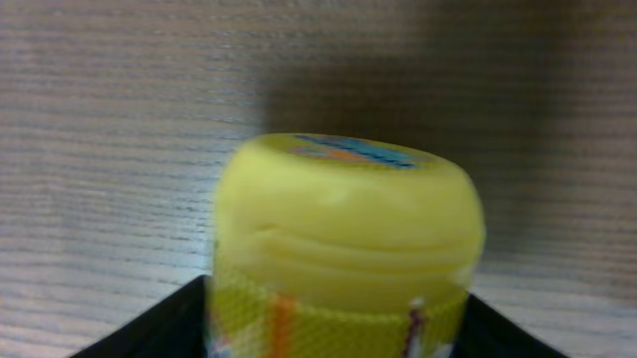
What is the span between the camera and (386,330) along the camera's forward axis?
0.065 m

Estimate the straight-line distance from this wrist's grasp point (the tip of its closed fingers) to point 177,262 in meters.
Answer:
0.053

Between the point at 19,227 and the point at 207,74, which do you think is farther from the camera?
the point at 19,227

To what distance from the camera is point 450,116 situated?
0.301ft

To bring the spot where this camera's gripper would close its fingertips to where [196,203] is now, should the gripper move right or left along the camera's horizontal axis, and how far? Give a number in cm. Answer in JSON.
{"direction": "left", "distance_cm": 4.0}

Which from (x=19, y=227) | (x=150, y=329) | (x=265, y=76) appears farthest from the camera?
(x=19, y=227)

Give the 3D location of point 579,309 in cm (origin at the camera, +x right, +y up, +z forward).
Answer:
(8.2, -4.1, 10.1)

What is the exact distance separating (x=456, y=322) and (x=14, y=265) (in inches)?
6.10

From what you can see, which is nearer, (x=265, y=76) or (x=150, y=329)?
(x=150, y=329)

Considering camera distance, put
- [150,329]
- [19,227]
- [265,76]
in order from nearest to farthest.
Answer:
[150,329] → [265,76] → [19,227]

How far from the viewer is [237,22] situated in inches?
3.61

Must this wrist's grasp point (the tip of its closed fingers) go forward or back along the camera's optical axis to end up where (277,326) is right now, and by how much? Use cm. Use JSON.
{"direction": "back", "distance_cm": 3.1}

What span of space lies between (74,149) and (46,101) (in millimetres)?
17

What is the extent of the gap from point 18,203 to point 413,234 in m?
0.136

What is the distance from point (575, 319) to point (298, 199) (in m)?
0.100

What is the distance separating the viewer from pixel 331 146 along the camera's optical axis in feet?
0.293

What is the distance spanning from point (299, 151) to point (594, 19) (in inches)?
3.28

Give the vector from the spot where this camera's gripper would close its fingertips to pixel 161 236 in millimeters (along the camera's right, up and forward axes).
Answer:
(-54, 14, 16)

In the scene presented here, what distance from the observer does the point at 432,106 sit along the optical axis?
0.092 m

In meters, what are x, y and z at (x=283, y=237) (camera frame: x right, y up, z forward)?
(-0.008, -0.013, 0.071)

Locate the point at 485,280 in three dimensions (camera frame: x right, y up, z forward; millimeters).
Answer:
(52, -32, 102)

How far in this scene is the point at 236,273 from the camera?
0.228 feet

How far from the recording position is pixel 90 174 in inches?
4.27

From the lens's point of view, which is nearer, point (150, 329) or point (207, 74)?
point (150, 329)

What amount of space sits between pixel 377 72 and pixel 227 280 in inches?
2.64

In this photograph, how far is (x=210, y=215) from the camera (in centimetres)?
10.7

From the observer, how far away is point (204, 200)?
0.106 metres
